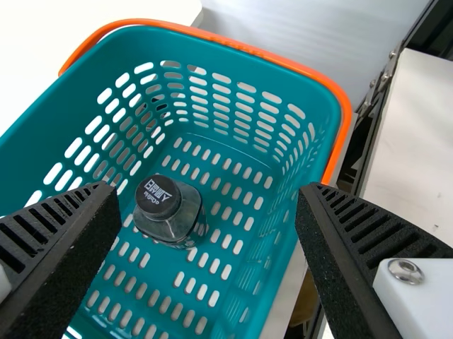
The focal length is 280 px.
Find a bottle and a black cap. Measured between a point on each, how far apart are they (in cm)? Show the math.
Bottle: pixel (168, 211), depth ≈ 24.6 cm
Black cap: pixel (158, 193), depth ≈ 24.9 cm
Gap across the image ≈ 1.9 cm
Depth gap = 24.9 − 24.6 = 0.3 cm
Total distance = √(gap across the image² + depth gap²) = √(1.9² + 0.3²) = 1.9 cm
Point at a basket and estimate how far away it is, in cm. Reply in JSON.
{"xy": [194, 106], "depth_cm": 40.8}
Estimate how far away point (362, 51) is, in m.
0.57
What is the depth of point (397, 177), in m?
0.28
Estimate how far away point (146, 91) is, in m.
0.37
